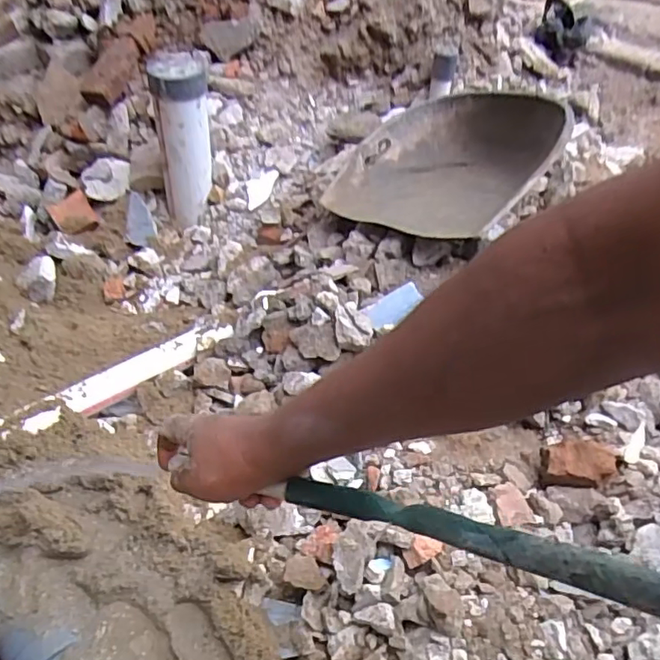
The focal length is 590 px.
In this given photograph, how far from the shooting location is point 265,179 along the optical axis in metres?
1.435

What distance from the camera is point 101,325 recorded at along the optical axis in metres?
1.218

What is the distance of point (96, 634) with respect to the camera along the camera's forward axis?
0.673 meters

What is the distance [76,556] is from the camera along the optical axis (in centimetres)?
74.3

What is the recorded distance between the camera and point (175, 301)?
51.96 inches

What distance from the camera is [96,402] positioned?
3.225 ft

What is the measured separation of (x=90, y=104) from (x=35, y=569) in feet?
4.181

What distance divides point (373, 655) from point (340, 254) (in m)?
0.733

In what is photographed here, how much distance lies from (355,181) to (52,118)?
948mm

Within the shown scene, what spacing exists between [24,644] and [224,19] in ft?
4.783

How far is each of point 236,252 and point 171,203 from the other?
0.757ft

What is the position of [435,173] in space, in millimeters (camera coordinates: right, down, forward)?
(223, -332, 1311)

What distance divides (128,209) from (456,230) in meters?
0.819

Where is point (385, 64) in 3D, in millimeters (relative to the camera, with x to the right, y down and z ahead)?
(135, -668, 1566)

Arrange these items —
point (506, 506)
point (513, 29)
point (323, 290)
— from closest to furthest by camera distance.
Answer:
point (506, 506) < point (323, 290) < point (513, 29)

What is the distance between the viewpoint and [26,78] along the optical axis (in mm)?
1608

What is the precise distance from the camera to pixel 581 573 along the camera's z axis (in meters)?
0.293

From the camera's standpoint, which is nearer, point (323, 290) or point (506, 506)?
point (506, 506)

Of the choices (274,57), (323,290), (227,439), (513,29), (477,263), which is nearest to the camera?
(477,263)

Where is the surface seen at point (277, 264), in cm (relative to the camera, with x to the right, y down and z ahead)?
(-11.2, -13.3, 123.2)

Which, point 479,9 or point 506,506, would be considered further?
point 479,9

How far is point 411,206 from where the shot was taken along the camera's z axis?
3.851 ft

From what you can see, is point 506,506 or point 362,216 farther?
point 362,216
